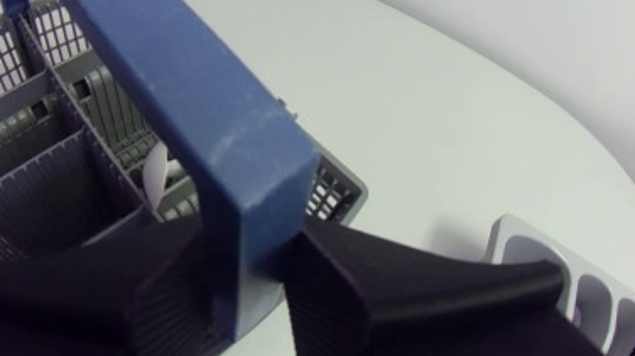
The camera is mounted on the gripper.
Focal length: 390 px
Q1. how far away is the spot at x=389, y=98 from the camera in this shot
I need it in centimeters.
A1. 37.3 centimeters

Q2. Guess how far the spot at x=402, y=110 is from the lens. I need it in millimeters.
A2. 370 millimeters

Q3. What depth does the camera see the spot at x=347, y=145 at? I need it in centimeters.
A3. 33.0 centimeters

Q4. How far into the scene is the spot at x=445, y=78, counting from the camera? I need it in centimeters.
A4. 41.6 centimeters

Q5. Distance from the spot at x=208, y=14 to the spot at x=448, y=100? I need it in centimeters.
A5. 27.8 centimeters

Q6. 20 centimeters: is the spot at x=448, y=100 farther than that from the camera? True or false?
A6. True

